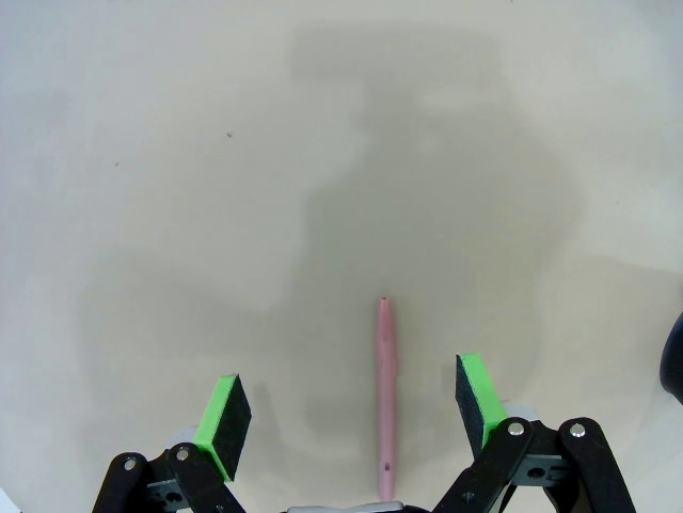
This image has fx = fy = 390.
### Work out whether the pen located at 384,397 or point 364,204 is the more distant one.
That would be the pen located at 384,397.

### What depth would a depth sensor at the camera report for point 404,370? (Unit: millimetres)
Roughly 177 millimetres.

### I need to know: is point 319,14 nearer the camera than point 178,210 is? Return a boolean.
true

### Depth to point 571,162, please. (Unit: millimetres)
Roughly 140 millimetres.

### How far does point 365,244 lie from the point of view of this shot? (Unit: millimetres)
Approximately 157 millimetres.

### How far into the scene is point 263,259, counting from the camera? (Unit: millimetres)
It's roughly 161 millimetres from the lens.

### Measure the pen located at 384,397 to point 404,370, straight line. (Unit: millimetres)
I get 17 millimetres.

